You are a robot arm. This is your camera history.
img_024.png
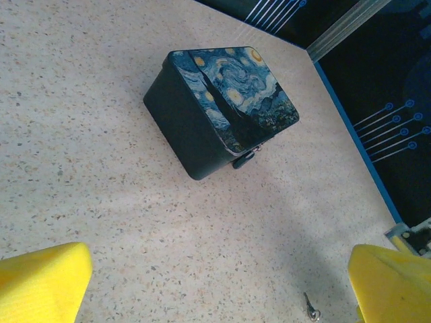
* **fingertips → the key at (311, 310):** 0.300 metres
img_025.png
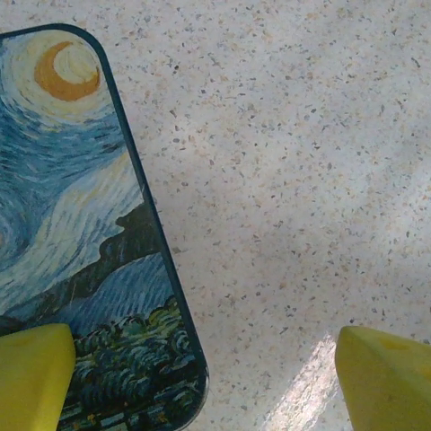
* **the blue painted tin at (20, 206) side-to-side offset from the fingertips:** left: 0.053 metres
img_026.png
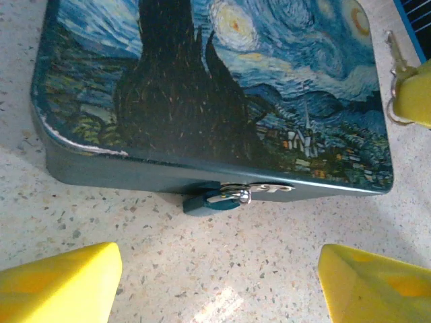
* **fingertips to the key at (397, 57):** right: 0.069 metres, then up: 0.063 metres, then forward: 0.042 metres
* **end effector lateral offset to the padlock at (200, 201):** left: 0.010 metres
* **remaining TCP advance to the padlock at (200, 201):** 0.047 metres
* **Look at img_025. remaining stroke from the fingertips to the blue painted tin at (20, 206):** 0.021 metres
